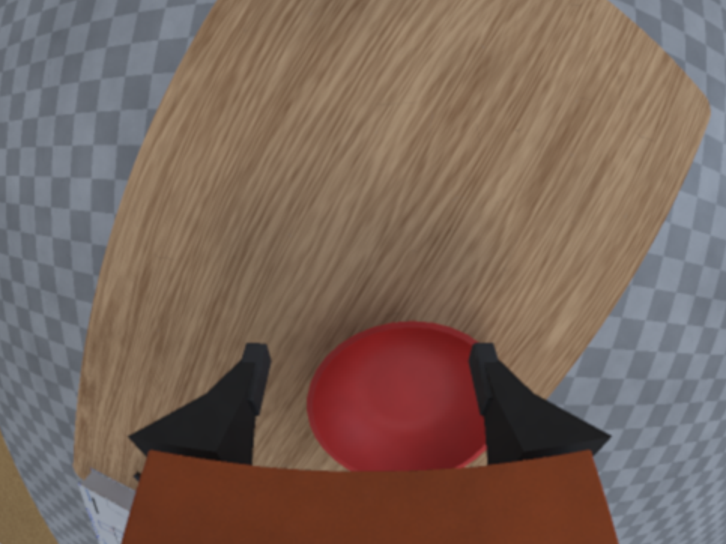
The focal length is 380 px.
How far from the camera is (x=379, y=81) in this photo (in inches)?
6.38

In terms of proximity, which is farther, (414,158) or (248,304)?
(248,304)

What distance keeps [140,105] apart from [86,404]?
21.9cm

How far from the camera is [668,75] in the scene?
146 millimetres

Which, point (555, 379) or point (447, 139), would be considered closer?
point (447, 139)

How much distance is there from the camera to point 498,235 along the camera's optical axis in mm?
177

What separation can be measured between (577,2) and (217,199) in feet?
0.71

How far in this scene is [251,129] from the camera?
0.17m

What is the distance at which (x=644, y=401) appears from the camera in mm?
198

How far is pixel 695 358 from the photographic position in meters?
0.19

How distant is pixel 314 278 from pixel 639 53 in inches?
8.52

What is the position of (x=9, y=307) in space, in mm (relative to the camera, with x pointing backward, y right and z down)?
(-212, -281, 29)

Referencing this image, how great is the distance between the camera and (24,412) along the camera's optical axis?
0.24 meters

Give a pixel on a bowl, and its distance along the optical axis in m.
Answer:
(397,400), 0.199 m

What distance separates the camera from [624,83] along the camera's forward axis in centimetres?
15.1

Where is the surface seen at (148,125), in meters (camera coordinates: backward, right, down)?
(-0.173, -0.116, -0.078)

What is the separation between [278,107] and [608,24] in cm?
17.9
